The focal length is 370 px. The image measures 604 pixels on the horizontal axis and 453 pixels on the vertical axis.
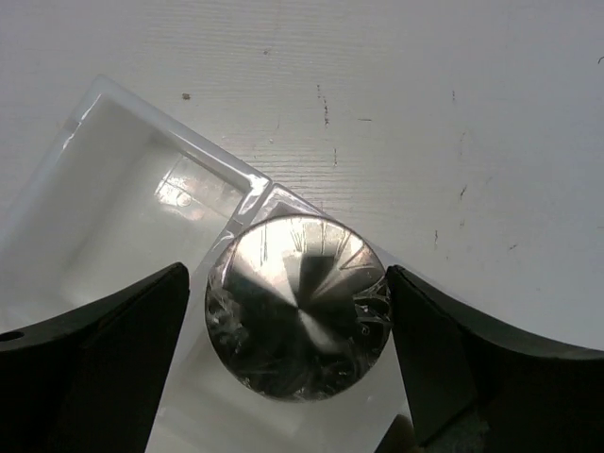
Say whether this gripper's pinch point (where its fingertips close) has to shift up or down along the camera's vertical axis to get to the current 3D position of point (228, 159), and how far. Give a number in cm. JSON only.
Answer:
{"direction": "up", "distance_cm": 5.9}

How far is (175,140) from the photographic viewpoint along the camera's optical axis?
0.219 meters

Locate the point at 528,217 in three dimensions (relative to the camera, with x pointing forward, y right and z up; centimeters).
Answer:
(30.0, 18.6, 1.2)

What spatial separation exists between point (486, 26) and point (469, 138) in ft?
0.312

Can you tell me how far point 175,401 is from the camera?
0.810ft

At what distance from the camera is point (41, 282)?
0.267 meters

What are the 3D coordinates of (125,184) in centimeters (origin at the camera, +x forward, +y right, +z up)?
(28.8, -13.8, 3.7)

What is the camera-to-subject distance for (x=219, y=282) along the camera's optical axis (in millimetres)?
131

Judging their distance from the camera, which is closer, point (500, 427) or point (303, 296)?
point (500, 427)

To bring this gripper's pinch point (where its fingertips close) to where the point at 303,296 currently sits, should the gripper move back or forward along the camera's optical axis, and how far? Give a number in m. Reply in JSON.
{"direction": "back", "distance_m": 0.020}

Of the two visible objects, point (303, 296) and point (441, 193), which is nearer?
point (303, 296)

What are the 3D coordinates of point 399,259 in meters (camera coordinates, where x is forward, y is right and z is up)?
(0.295, 0.078, -0.021)

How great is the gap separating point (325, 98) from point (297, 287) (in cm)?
21.0

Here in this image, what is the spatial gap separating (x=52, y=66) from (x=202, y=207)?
6.41 inches

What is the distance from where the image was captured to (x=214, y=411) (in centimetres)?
26.0

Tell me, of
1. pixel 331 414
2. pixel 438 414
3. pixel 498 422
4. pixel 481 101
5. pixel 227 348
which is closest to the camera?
pixel 498 422

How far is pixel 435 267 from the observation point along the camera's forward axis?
29.6 cm

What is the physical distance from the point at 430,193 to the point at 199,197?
0.184m

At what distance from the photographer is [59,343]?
73mm

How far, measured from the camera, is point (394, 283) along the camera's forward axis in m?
0.138

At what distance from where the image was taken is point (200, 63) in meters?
0.293

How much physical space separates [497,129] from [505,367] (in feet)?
0.953

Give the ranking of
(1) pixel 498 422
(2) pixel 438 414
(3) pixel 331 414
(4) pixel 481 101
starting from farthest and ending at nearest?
1. (4) pixel 481 101
2. (3) pixel 331 414
3. (2) pixel 438 414
4. (1) pixel 498 422

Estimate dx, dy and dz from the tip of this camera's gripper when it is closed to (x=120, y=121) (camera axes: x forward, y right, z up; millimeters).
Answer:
(74, -104, 84)

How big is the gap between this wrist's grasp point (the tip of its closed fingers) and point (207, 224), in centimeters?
15.8

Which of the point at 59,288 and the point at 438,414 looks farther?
the point at 59,288

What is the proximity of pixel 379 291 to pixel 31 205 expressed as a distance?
20.4cm
